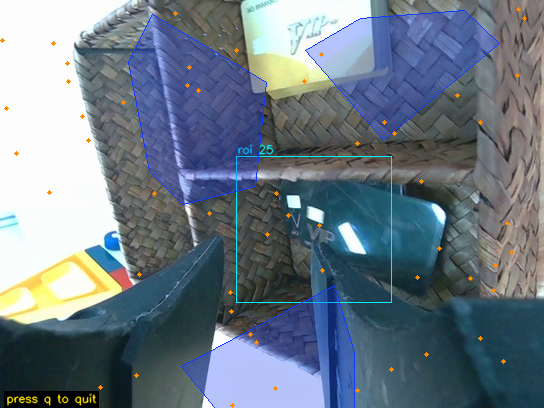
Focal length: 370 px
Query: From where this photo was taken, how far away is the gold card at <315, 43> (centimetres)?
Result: It's about 19.1 cm away.
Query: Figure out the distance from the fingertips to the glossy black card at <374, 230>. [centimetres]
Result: Something like 8.3 cm.
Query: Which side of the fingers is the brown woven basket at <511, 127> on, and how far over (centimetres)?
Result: Estimate: 7.2 cm to the right.
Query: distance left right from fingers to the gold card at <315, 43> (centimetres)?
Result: 2.4 cm to the right, roughly.
